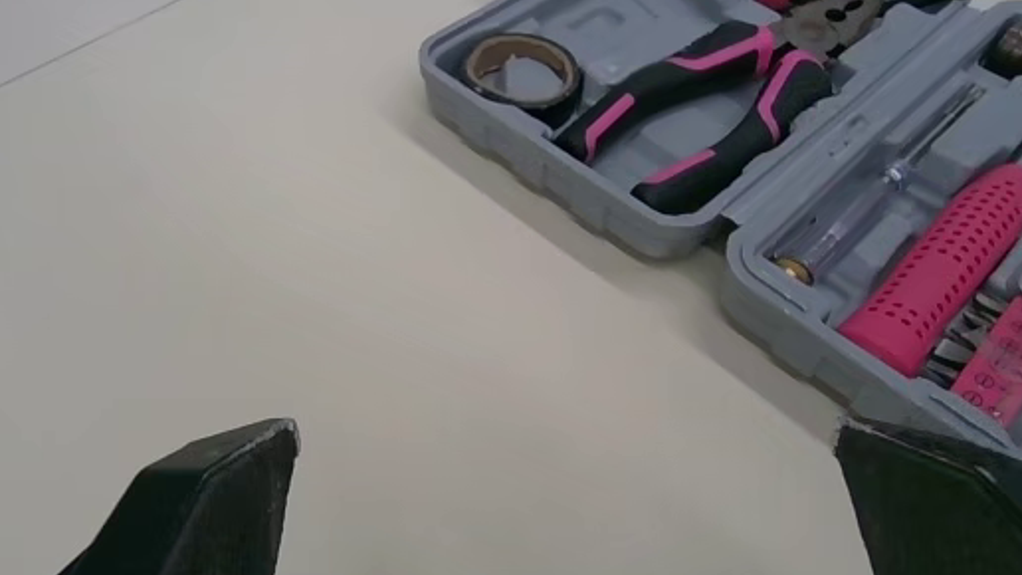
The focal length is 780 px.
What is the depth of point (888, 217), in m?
0.237
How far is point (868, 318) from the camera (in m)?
0.208
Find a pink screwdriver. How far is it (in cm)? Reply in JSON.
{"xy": [898, 326], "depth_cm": 20.5}
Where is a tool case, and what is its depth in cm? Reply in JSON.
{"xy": [607, 4], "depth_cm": 29.9}
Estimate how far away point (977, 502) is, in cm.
7.1
